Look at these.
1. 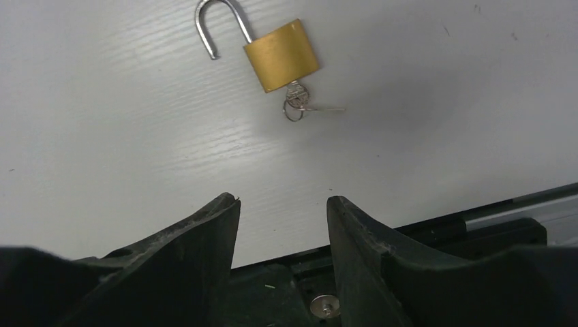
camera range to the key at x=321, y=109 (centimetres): 20.3
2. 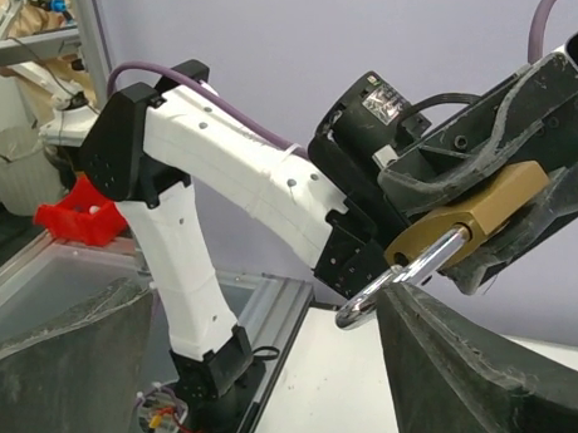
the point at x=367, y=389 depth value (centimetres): 71.7
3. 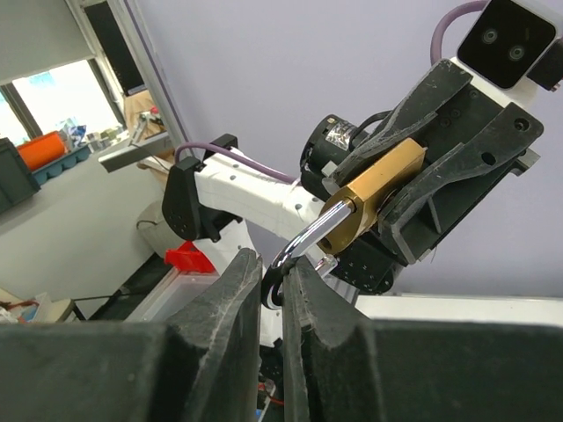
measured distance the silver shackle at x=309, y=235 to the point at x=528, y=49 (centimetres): 17.9
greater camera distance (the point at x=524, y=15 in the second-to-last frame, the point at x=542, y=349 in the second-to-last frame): point at x=542, y=349 in the second-to-last frame
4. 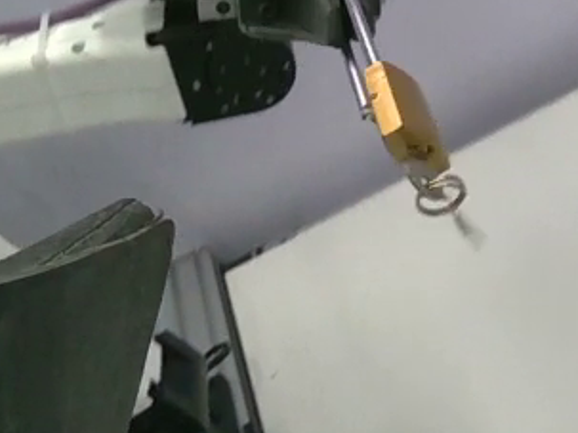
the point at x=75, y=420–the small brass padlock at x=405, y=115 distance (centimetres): 13.9
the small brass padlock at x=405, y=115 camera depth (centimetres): 22.9
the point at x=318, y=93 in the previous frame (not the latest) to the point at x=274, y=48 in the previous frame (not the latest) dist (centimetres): 10.5
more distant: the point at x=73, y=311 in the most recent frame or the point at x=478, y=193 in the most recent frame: point at x=478, y=193 in the most recent frame
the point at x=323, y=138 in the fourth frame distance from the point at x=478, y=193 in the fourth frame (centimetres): 18.1
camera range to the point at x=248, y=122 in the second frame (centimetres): 42.6
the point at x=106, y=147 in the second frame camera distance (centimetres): 45.9
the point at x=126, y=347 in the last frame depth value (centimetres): 13.7
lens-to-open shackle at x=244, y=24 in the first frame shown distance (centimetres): 18.2
